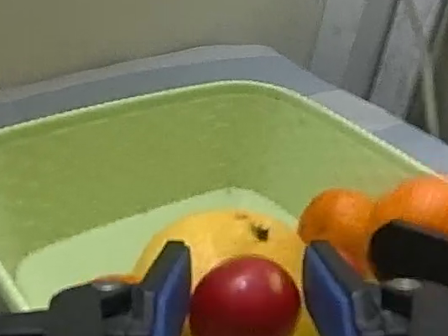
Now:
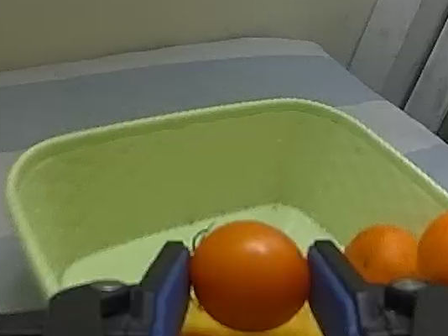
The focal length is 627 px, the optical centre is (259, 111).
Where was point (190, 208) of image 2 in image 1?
[141, 197]
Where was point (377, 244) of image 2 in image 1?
[331, 208]
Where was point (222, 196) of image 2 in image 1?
[173, 183]
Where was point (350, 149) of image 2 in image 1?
[294, 122]
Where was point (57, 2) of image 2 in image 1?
[5, 27]
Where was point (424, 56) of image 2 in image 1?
[380, 48]
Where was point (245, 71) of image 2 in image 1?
[197, 77]
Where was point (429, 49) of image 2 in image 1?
[383, 40]
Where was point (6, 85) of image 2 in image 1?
out of view
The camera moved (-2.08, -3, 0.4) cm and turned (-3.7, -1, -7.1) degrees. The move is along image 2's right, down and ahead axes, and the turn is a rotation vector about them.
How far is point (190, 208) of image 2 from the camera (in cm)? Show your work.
Match in image 1: (141, 197)
Lens distortion: small
With the camera's turn undone = (141, 197) rotated by (3.7, 1, 7.1) degrees = (146, 142)
Disparity in y = 142 - 208 = -66 px
Pixels from centre = 142 - 111 = 31 px
Depth = (focal length × move down - pixels from centre × move ahead) / disparity = (627 × (-3) - 31 × 0.4) / (-66) = (-1881 - 12.4) / (-66) = -1893.4 / (-66) = 28.7 cm
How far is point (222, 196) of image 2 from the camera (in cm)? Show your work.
Match in image 1: (173, 183)
Lens distortion: small
With the camera's turn undone = (173, 183) rotated by (3.7, 1, 7.1) degrees = (179, 132)
Disparity in y = 132 - 196 = -64 px
Pixels from centre = 132 - 111 = 21 px
Depth = (focal length × move down - pixels from centre × move ahead) / disparity = (627 × (-3) - 21 × 0.4) / (-64) = (-1881 - 8.4) / (-64) = -1889.4 / (-64) = 29.5 cm
